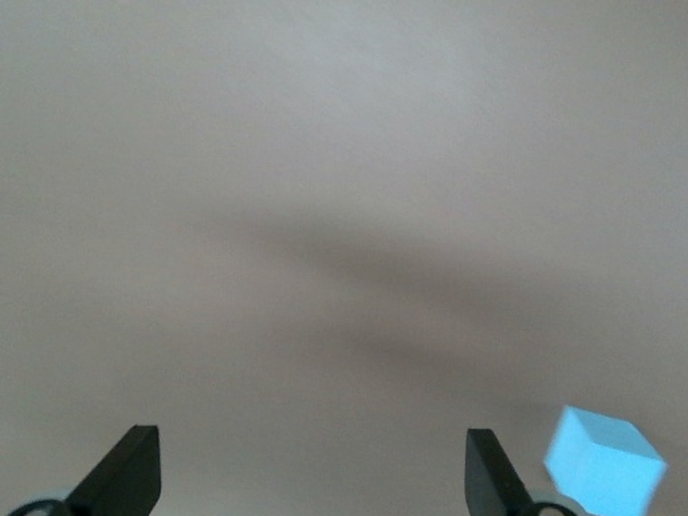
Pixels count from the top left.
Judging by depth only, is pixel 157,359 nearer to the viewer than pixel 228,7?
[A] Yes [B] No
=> [B] No
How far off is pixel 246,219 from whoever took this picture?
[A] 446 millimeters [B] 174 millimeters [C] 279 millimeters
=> [A] 446 millimeters
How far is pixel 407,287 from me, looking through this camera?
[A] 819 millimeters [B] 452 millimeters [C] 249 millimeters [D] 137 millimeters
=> [B] 452 millimeters
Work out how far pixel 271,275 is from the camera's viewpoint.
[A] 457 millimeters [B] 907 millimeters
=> [A] 457 millimeters
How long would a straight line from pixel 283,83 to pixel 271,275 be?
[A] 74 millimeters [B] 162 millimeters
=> [B] 162 millimeters
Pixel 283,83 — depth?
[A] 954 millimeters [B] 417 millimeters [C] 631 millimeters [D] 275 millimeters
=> [B] 417 millimeters
